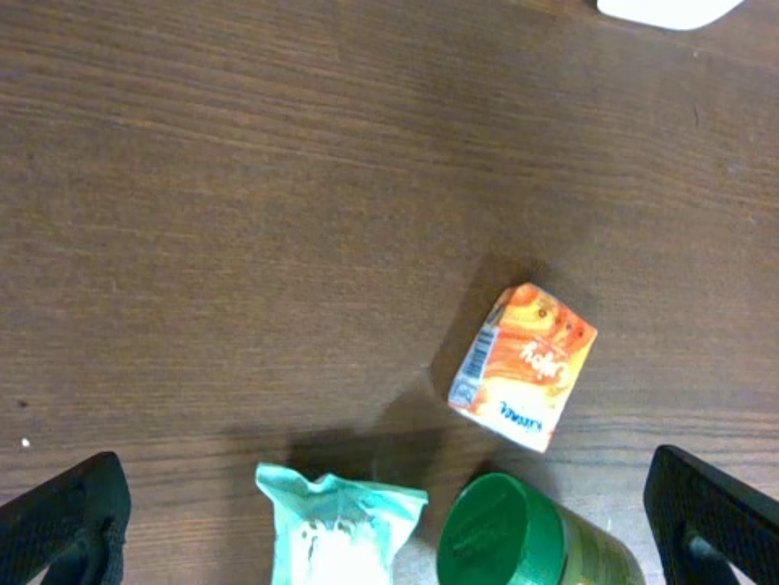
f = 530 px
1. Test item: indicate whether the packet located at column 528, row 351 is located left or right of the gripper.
right
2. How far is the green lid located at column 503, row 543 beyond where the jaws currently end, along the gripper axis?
roughly 9 cm
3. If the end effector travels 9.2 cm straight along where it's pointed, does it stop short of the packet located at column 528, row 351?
yes
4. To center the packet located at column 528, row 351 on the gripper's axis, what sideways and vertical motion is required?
right 7 cm, down 8 cm
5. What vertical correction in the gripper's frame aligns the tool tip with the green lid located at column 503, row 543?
down 14 cm
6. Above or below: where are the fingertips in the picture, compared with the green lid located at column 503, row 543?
above
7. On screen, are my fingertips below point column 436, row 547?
no
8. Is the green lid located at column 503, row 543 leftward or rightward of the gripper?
right
